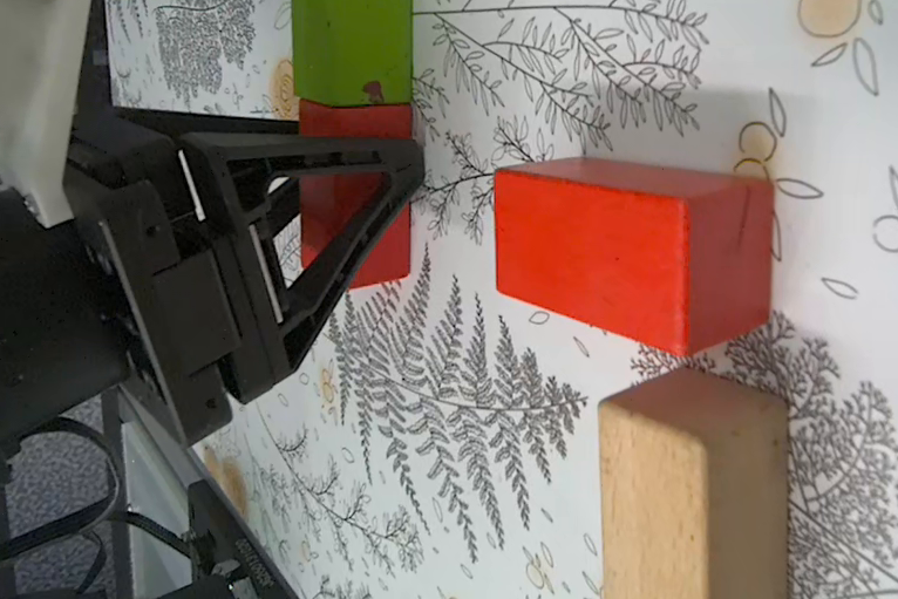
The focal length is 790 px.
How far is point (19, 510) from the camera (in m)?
0.632
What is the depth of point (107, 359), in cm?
19.9
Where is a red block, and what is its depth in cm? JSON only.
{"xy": [634, 247], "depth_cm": 15.6}
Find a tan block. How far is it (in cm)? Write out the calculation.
Location: (688, 433)
Endpoints: (604, 552), (786, 552)
Span in pixels = 786 - 604 = 182 px
Actual span ≈ 3.8 cm
Depth = focal length × actual span / span in pixels = 790 × 3.8 / 182 = 16.5 cm
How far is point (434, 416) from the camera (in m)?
0.278
